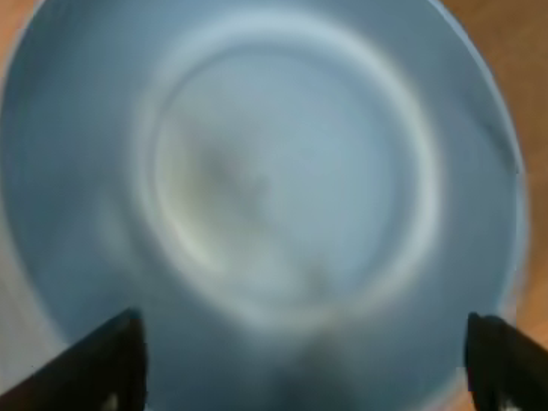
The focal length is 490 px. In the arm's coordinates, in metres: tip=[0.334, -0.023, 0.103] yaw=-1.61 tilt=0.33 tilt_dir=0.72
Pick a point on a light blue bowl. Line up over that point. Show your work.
Light blue bowl: pixel (257, 156)
Going straight down, the gripper lands at: (383, 186)
Gap right in the image ≈ -0.056 m
Gap up in the image ≈ 0.009 m
Image right, in the arm's axes = (cos(yaw), sin(yaw)) = (cos(-1.61), sin(-1.61)) = (-0.039, -0.999)
Image up, in the arm's axes = (-sin(yaw), cos(yaw)) = (0.999, -0.039)
Move = gap right · image right + gap up · image up = -0.056 · (-0.039, -0.999) + 0.009 · (0.999, -0.039) = (0.011, 0.056) m
Goal = tip + move = (0.334, -0.023) + (0.011, 0.056) = (0.345, 0.033) m
Length of the move = √(0.011² + 0.056²) = 0.057 m
Lined up before moving (within 0.02 m)? 0.057 ≥ 0.02, so no
